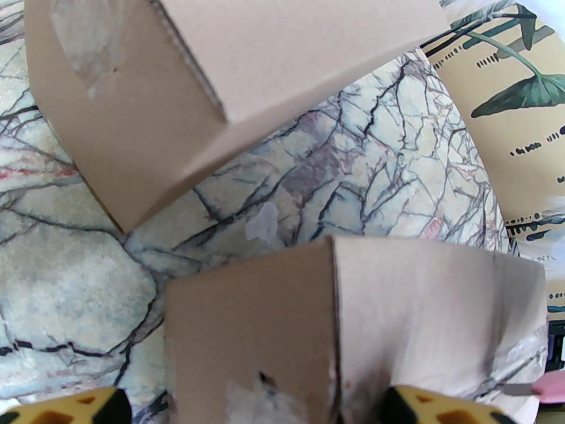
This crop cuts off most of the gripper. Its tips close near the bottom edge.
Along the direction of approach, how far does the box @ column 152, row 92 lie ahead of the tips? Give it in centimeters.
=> 2.5 cm more.
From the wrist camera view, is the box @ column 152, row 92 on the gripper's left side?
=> yes
